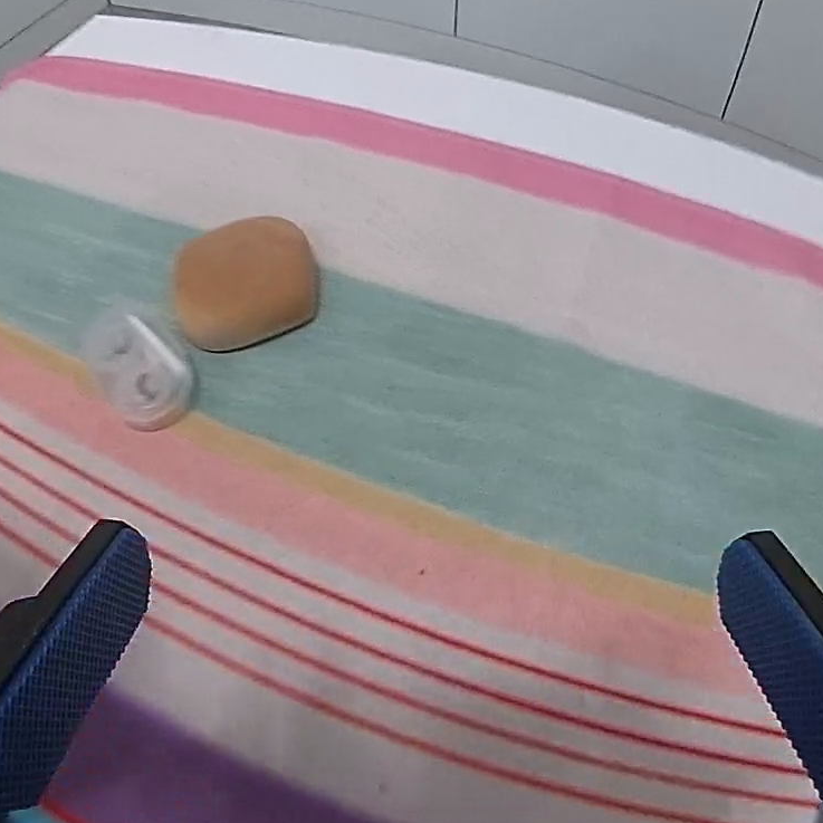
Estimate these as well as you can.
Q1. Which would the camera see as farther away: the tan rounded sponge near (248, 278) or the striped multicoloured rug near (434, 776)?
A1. the tan rounded sponge

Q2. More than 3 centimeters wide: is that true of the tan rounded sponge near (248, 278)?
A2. yes

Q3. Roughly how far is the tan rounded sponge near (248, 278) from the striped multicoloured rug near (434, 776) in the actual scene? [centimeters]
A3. about 20.0 centimeters

